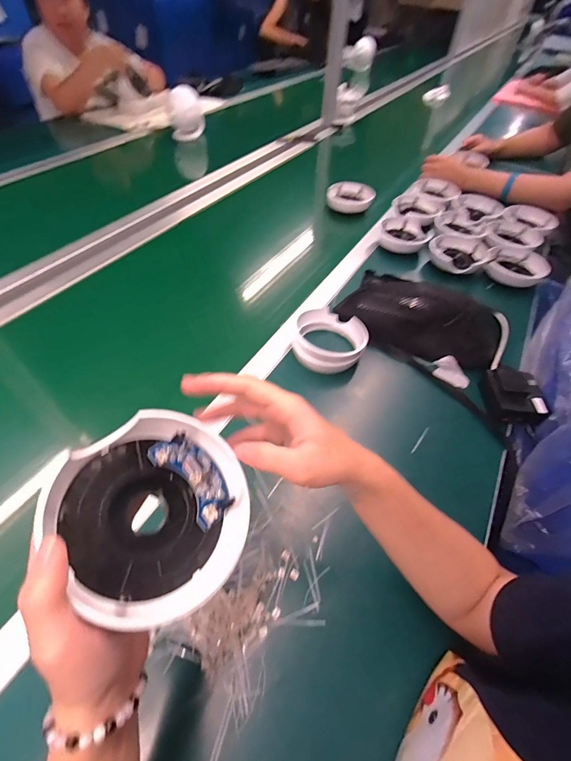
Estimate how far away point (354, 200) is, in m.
0.888
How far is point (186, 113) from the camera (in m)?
1.160
